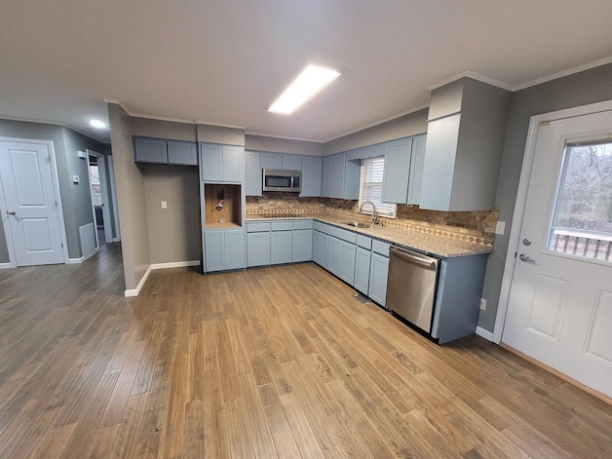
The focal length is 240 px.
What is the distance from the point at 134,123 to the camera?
360 centimetres

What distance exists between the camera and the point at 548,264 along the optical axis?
2158 mm

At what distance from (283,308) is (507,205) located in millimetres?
2719

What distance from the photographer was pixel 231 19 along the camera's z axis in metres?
1.49

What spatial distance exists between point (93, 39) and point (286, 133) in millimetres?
3081

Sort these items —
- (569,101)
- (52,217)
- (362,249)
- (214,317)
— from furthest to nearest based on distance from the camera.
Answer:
(52,217) → (362,249) → (214,317) → (569,101)

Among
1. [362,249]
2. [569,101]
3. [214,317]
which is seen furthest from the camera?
[362,249]

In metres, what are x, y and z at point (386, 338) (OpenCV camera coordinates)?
(0.85, 1.15, 2.55)

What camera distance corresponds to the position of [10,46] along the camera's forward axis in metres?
1.82

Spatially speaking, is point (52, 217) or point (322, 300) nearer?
point (322, 300)

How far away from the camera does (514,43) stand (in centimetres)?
164

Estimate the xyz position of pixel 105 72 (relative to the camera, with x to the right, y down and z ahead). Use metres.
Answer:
(-1.85, -1.45, 2.23)

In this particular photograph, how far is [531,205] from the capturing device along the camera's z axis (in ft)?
7.35

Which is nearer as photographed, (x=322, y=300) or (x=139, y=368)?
(x=139, y=368)

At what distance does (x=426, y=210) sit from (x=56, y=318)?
15.3ft

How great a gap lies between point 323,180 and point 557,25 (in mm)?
3924

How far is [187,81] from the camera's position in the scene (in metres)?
2.38

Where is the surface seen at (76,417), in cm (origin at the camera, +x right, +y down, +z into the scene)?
(-152, 125, 161)

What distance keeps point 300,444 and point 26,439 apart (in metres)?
1.65

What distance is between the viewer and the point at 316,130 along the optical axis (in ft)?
13.8

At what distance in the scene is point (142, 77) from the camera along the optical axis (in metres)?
2.31

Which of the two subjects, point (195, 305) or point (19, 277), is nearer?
point (195, 305)

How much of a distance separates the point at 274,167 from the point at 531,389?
177 inches
